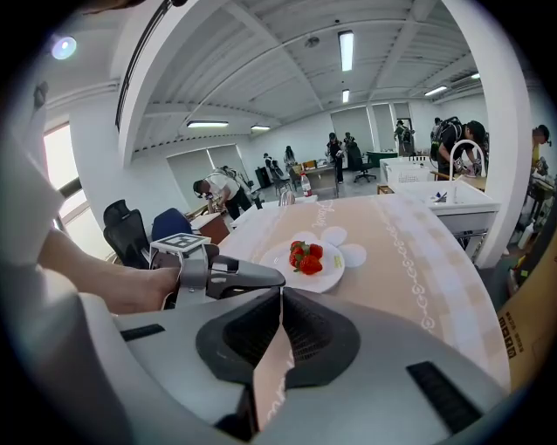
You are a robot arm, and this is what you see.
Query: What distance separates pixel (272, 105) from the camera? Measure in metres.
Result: 3.10 metres
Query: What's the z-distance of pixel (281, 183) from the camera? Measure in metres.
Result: 4.40 metres
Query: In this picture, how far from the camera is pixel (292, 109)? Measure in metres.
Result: 3.67 metres
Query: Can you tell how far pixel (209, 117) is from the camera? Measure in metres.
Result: 2.33 metres
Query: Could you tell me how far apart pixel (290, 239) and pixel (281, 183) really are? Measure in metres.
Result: 4.30 metres
